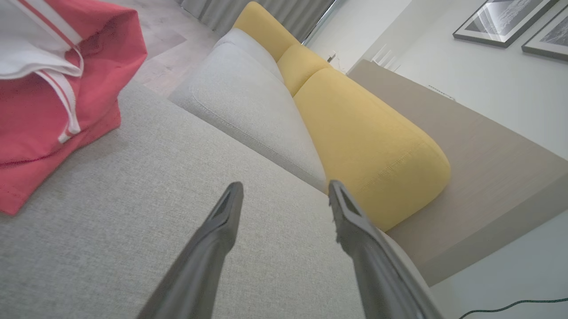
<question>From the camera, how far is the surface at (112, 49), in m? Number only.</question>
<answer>0.219</answer>
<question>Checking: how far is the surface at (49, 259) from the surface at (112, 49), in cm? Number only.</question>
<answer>20.5</answer>
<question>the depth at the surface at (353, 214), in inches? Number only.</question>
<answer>3.2</answer>
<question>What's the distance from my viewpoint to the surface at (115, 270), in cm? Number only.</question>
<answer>16.0</answer>
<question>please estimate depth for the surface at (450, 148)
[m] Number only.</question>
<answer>0.873</answer>
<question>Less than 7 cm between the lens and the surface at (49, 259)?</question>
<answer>no</answer>
